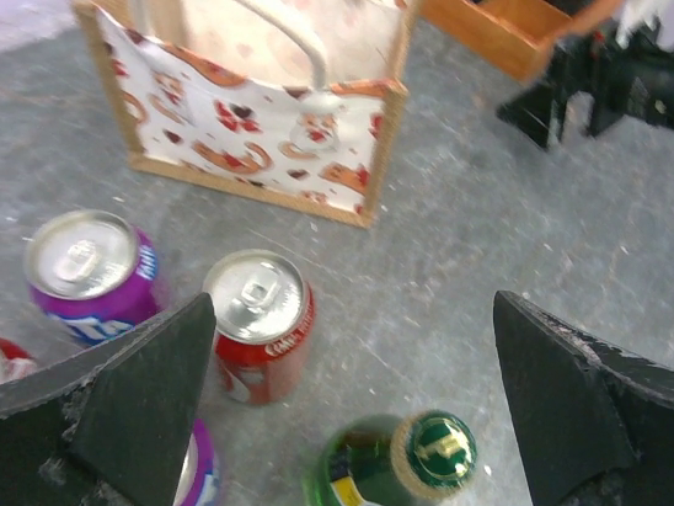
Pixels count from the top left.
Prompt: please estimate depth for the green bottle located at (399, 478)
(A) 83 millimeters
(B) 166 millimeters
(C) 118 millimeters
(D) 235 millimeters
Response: (B)

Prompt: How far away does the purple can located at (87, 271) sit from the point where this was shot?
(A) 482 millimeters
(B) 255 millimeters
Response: (B)

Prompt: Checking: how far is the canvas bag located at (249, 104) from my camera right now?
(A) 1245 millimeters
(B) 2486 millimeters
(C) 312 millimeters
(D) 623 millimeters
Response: (C)

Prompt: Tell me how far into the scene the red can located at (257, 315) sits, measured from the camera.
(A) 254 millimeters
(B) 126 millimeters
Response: (A)

